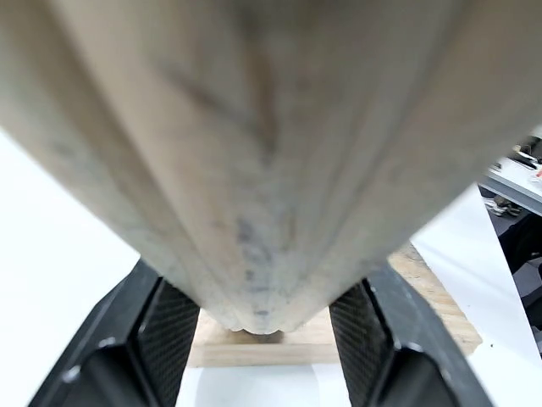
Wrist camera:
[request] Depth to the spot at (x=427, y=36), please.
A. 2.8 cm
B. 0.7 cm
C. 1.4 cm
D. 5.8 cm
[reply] A.
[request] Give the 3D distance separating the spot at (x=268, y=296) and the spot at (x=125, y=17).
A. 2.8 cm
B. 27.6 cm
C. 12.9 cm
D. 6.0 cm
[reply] D.
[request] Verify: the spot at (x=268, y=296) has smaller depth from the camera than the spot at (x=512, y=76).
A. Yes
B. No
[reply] B.
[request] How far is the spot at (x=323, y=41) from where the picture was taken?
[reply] 2.8 cm
